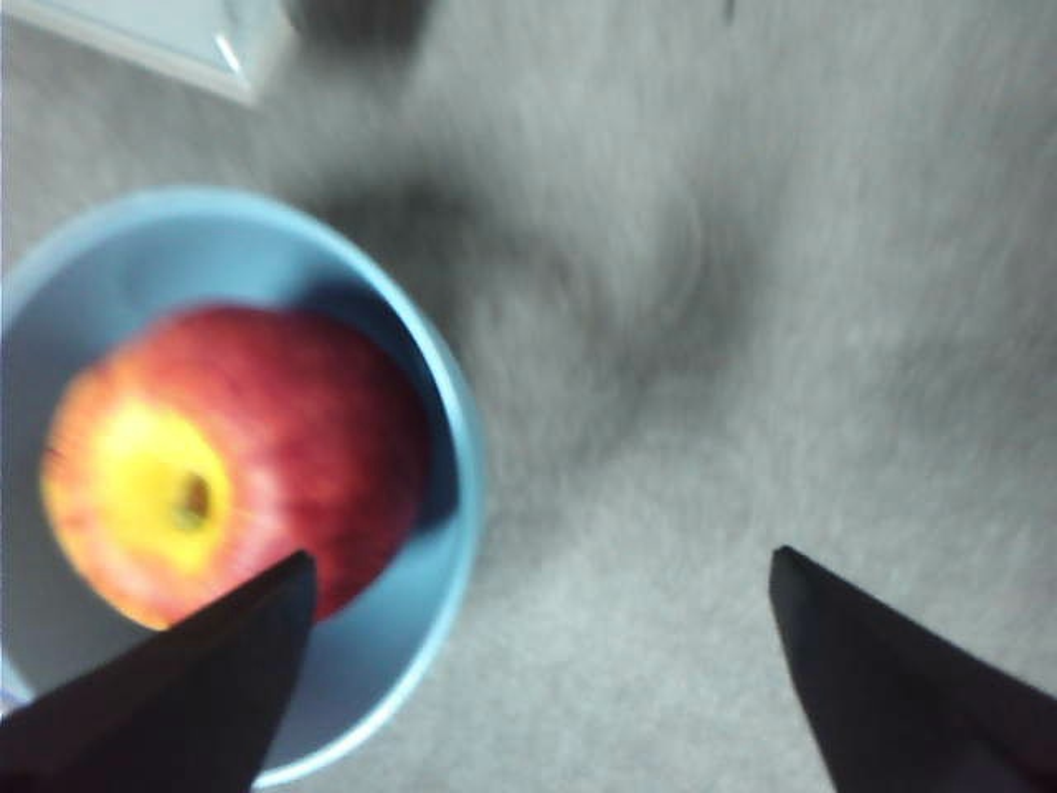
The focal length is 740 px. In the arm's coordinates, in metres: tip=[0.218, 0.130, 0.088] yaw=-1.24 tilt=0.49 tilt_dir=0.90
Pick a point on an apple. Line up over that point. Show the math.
Apple: pixel (243, 436)
Spot straight below the gripper: (617, 522)
Offset right in the picture ~ -0.056 m
Offset up in the picture ~ 0.022 m
Picture right, in the arm's axes = (cos(yaw), sin(yaw)) = (cos(-1.24), sin(-1.24)) = (0.325, -0.946)
Picture up, in the arm's axes = (-sin(yaw), cos(yaw)) = (0.946, 0.325)
Move = offset right * picture right + offset up * picture up = -0.056 * (0.325, -0.946) + 0.022 * (0.946, 0.325) = (0.003, 0.060) m
Target = tip + move = (0.218, 0.130) + (0.003, 0.060) = (0.221, 0.190) m
Length of the move = sqrt(0.003**2 + 0.060**2) = 0.060 m
Lined up before the move (within 0.02 m)? 0.060 >= 0.02, so no
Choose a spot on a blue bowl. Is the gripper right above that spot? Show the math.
Blue bowl: pixel (159, 251)
Spot straight below the gripper: (617, 522)
Offset right in the picture ~ -0.094 m
Offset up in the picture ~ 0.062 m
Picture right, in the arm's axes = (cos(yaw), sin(yaw)) = (cos(-1.24), sin(-1.24)) = (0.325, -0.946)
Picture up, in the arm's axes = (-sin(yaw), cos(yaw)) = (0.946, 0.325)
Move = offset right * picture right + offset up * picture up = -0.094 * (0.325, -0.946) + 0.062 * (0.946, 0.325) = (0.028, 0.109) m
Target = tip + move = (0.218, 0.130) + (0.028, 0.109) = (0.246, 0.239) m
Length of the move = sqrt(0.028**2 + 0.109**2) = 0.113 m
Lined up (within 0.02 m)? 0.113 >= 0.02, so no
